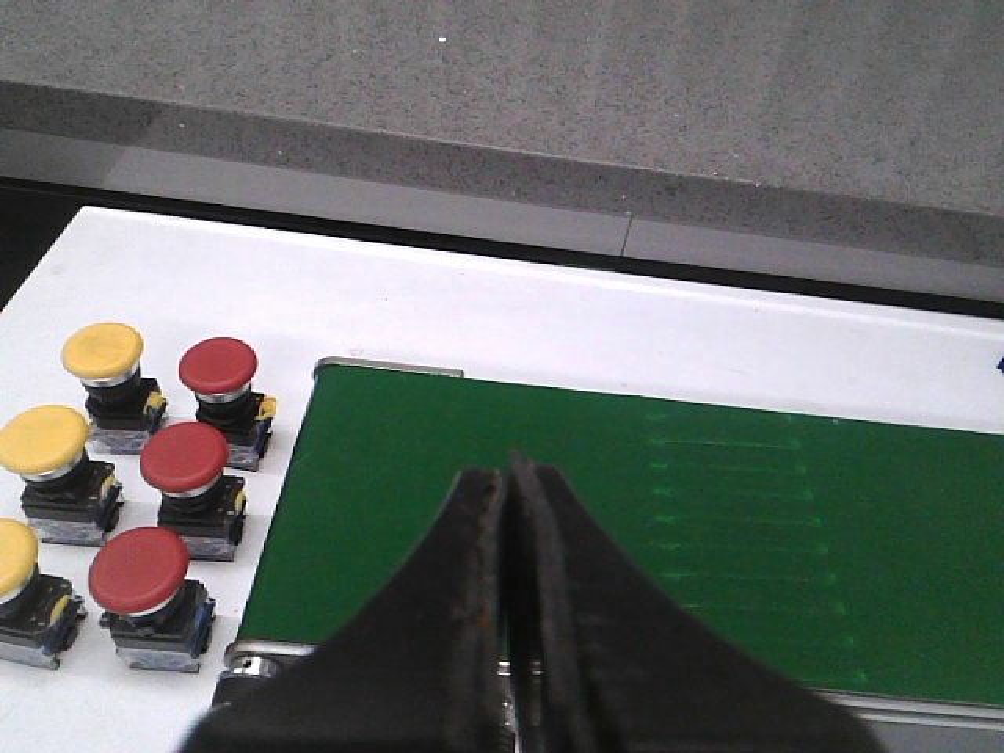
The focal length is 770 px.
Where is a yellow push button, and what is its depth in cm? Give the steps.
Location: (19, 545)
Opposite edges: (18, 521), (18, 589)
Apparent size = 589 - 521 = 68 px
True size ≈ 2.9 cm
Depth = focal length · true size / apparent size = 770 · 2.9 / 68 = 32.8 cm
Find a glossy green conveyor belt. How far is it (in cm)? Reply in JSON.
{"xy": [835, 545], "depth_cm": 36.4}
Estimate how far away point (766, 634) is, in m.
0.329
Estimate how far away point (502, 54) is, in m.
0.625
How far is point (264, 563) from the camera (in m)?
0.332
